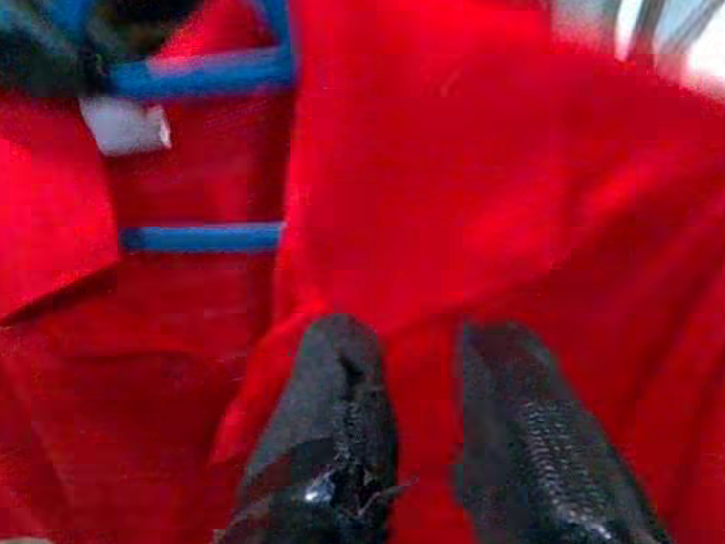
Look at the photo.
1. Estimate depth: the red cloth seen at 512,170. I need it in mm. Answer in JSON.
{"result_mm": 124}
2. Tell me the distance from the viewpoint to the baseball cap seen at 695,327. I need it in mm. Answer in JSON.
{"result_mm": null}
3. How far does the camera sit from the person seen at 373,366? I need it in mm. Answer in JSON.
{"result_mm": null}
